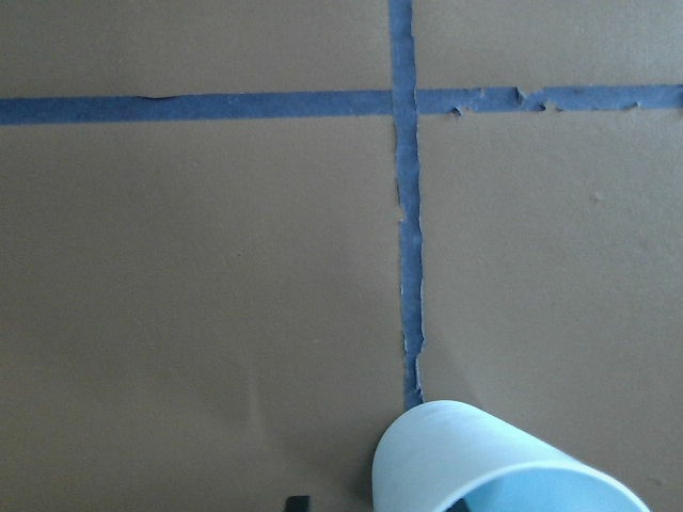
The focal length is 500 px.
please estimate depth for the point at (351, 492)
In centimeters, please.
20.3
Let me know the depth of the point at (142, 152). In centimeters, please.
19.1
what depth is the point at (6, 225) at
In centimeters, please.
18.8
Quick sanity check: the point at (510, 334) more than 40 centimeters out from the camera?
No
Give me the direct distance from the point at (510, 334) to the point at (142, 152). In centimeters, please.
16.4
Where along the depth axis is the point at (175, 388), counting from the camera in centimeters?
19.6
